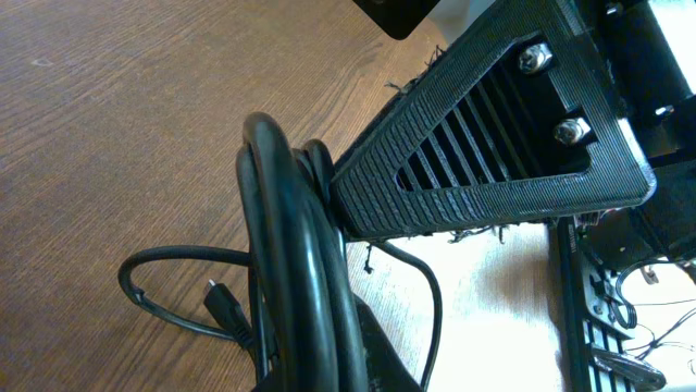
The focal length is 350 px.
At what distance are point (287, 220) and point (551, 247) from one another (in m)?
0.455

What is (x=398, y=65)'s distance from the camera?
0.506 metres

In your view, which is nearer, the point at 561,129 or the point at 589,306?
the point at 561,129

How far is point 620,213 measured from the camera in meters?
0.389

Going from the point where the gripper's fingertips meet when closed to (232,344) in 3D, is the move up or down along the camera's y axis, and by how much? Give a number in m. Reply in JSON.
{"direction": "down", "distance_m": 0.064}

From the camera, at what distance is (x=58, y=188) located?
23.7 centimetres

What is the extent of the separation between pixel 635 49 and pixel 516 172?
0.047m

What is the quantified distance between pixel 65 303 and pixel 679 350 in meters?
0.611

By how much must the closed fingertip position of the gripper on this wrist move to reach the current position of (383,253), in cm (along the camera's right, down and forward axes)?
(3.2, 1.7, 22.8)

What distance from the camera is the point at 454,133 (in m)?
0.088

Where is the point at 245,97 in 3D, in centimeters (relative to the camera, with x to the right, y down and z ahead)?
(-10.4, -9.9, 35.1)

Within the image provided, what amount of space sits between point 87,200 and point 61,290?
6.2 centimetres

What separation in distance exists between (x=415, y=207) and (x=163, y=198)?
240 millimetres

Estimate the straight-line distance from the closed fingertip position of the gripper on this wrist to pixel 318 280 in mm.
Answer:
34

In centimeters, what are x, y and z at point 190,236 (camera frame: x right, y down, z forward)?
(-11.6, 2.9, 25.8)

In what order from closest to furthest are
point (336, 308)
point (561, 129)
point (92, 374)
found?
point (336, 308) → point (561, 129) → point (92, 374)

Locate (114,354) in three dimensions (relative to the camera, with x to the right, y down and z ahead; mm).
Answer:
(-137, 92, 204)

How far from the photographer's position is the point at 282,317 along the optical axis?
0.214 ft

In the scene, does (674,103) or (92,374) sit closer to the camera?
(674,103)

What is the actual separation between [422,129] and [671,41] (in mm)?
68

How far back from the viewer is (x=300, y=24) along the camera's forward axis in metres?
0.457

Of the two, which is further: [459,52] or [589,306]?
[589,306]

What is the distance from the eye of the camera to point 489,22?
8.5 centimetres

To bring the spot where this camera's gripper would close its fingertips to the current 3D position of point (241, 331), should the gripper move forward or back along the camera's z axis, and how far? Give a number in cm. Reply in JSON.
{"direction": "forward", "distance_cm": 13.6}

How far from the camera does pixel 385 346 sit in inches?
2.72

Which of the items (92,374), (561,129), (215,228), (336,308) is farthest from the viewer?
(215,228)

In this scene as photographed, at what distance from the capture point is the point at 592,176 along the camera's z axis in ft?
0.283
